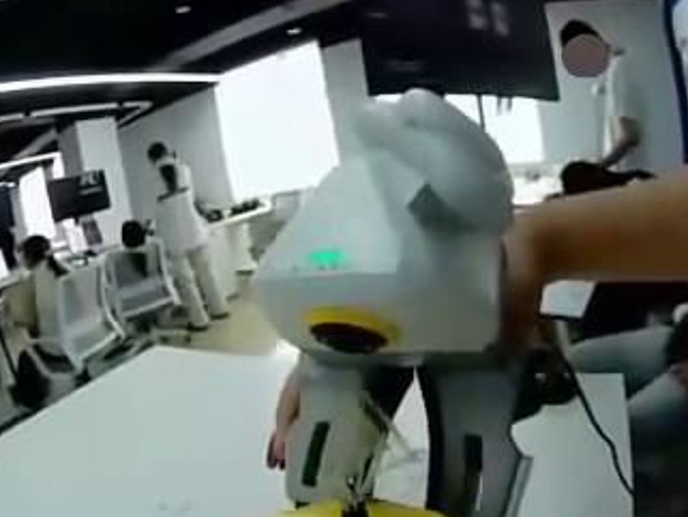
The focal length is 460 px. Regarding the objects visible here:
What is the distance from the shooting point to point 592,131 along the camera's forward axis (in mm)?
3855

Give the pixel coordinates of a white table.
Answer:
[88,500]

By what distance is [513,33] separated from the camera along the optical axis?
89.1 cm

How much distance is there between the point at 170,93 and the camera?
19.356 feet

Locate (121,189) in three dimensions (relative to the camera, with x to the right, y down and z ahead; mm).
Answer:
(-3463, -1105, 6417)

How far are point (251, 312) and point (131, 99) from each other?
13.431 ft

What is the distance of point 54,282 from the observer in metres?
2.23

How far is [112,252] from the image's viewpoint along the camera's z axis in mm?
2898

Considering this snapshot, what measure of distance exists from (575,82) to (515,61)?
3704 millimetres

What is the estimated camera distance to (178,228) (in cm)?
349.5

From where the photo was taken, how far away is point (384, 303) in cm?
11.9

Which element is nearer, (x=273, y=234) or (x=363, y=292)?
(x=363, y=292)

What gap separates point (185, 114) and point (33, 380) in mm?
4609

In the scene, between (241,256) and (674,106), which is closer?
(674,106)

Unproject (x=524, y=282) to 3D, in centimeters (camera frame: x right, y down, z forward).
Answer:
(8.1, 1.0, 19.4)

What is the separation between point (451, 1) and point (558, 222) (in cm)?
76.4

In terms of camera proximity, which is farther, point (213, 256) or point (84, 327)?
point (213, 256)

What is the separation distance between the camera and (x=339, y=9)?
435.4 centimetres
